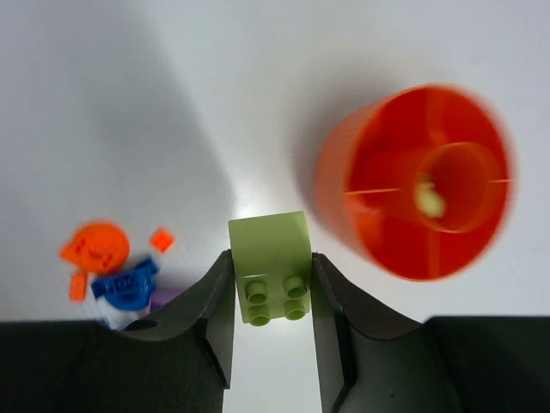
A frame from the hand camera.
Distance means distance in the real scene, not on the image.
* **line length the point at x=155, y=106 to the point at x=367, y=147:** 0.191 m.
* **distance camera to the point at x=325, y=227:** 0.338 m.
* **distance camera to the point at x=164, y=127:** 0.293 m.
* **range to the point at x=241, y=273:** 0.139 m.
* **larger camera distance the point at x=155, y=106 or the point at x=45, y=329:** The point at x=155, y=106.
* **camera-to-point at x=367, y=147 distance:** 0.311 m.
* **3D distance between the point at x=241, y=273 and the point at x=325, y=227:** 0.208 m.
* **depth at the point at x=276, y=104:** 0.313 m.
